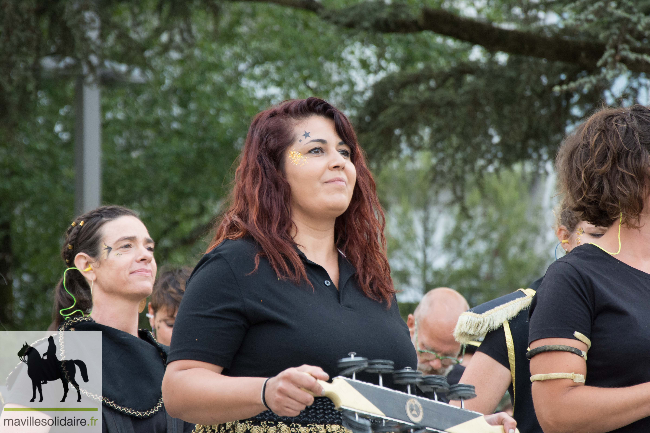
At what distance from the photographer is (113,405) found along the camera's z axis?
559cm

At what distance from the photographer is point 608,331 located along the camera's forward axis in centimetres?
390

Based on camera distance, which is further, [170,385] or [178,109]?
[178,109]

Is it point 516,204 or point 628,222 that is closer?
point 628,222

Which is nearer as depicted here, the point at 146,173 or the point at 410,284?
the point at 146,173

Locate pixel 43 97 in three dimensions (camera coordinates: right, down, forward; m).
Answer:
(-4.73, -1.99, 22.95)

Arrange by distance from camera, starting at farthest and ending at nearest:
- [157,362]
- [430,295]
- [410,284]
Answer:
[410,284]
[430,295]
[157,362]

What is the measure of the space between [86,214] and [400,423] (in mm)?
3803

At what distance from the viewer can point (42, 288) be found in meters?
23.2

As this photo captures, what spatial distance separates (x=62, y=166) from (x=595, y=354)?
1957 centimetres

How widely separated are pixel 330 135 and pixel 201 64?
1929cm

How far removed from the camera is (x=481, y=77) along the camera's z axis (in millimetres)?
13492

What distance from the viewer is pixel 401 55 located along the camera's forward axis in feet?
71.9

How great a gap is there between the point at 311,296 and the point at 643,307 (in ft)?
3.24

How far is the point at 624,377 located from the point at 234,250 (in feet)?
3.96

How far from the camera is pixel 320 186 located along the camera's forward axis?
4492mm

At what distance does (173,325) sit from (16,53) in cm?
912

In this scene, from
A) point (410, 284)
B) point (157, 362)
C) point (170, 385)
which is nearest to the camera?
point (170, 385)

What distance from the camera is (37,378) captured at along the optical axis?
542 centimetres

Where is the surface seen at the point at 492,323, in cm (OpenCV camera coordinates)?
(66, 42, 534)

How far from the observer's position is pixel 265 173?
4586 millimetres

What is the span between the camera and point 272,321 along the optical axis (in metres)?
3.97

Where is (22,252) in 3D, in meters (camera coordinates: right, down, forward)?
(-5.14, 0.62, 23.23)
